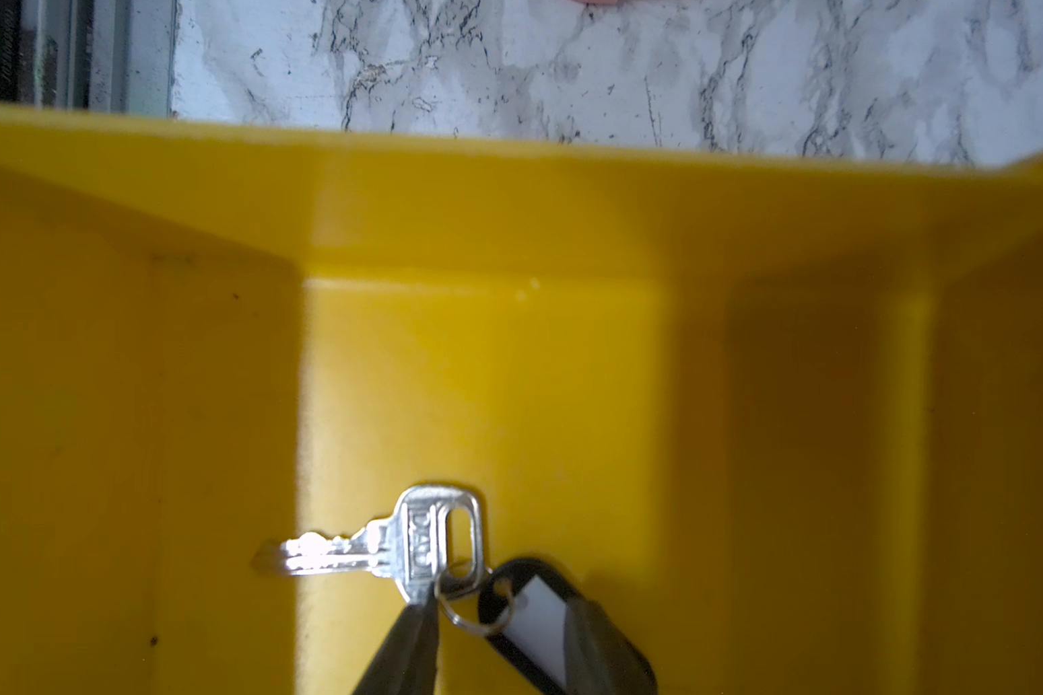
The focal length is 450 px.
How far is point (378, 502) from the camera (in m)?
0.10
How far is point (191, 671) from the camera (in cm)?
10.3
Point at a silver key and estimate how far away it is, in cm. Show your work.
Location: (398, 548)
Edge pixels: (254, 556), (483, 539)
Apparent span = √((483 - 254)² + (556 - 539)²) = 230 px
Physical span ≈ 5.2 cm
Depth = focal length · physical span / apparent span = 450 · 5.2 / 230 = 10.2 cm
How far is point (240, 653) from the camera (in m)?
0.10
